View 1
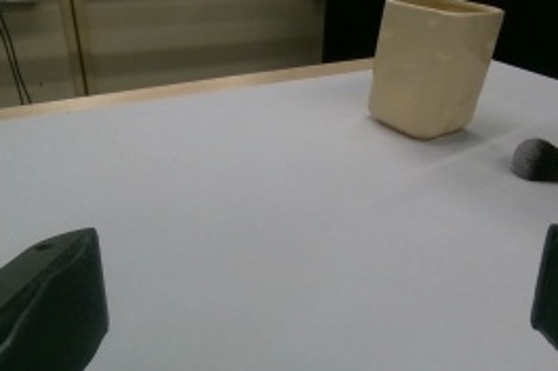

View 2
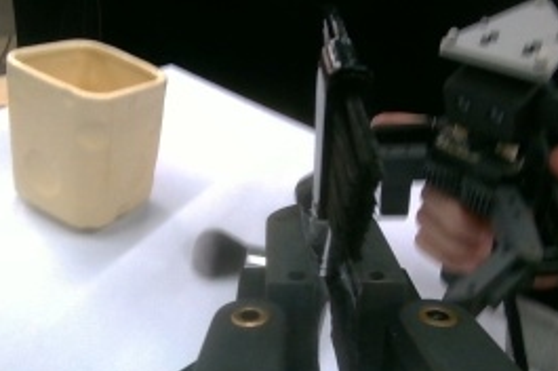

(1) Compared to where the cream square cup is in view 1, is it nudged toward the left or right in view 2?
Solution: Left.
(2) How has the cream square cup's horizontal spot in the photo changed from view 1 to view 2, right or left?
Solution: Left.
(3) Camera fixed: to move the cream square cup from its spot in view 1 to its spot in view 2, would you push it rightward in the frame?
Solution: No.
